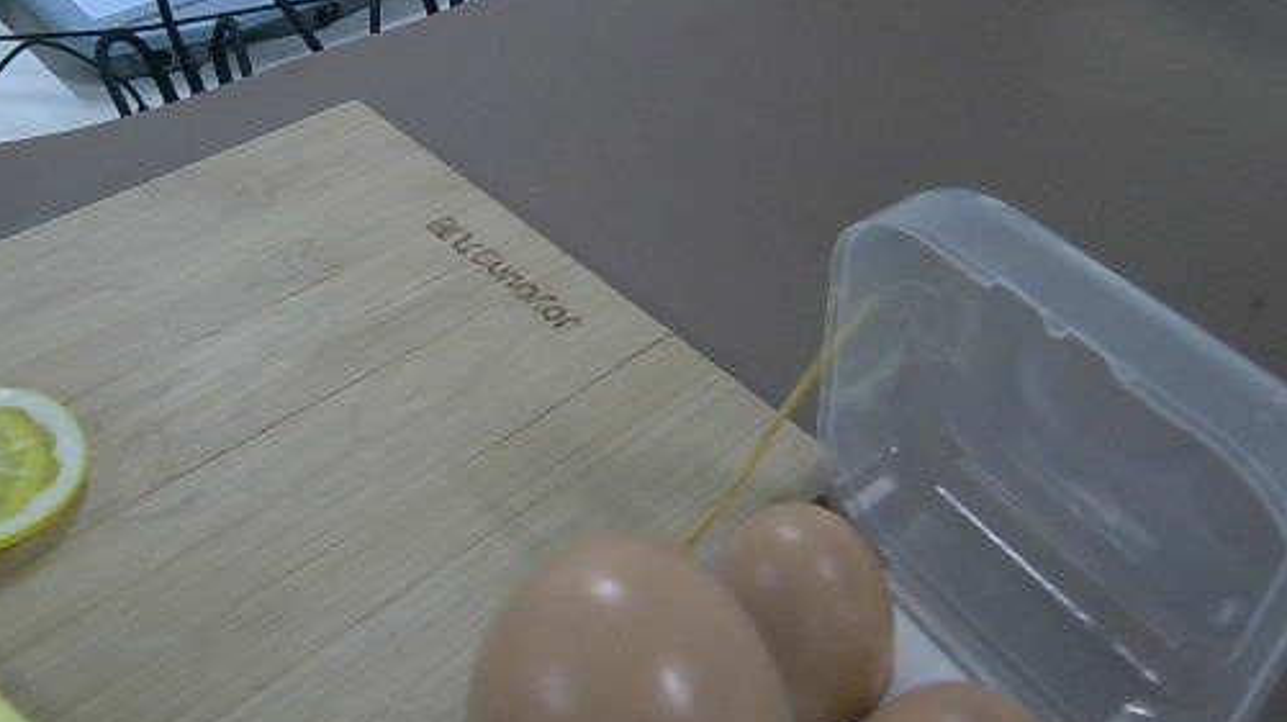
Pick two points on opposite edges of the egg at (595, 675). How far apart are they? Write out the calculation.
Physical span ≈ 3.9 cm
Opposite edges: (473, 675), (777, 675)
Span in the image = 777 - 473 = 304 px
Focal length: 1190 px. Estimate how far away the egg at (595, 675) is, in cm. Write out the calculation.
Depth = focal length × physical span / span in the image = 1190 × 3.9 / 304 = 15.3 cm
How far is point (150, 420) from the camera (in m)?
0.34
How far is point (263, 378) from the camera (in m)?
0.35
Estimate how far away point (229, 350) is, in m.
0.36
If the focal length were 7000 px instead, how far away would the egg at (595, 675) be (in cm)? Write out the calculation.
Depth = focal length × physical span / span in the image = 7000 × 3.9 / 304 = 89.8 cm
